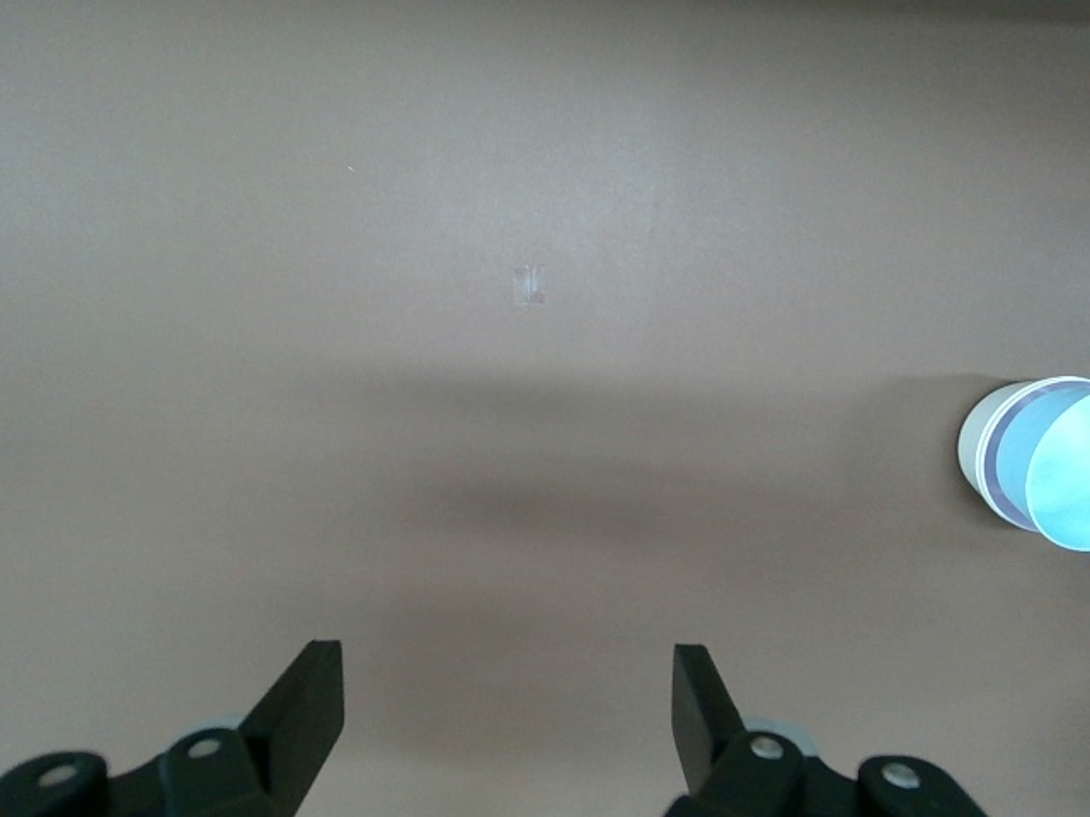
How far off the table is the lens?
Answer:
~52.2 centimetres
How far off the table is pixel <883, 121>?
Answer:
~0.0 centimetres
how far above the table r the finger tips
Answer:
~37.5 centimetres
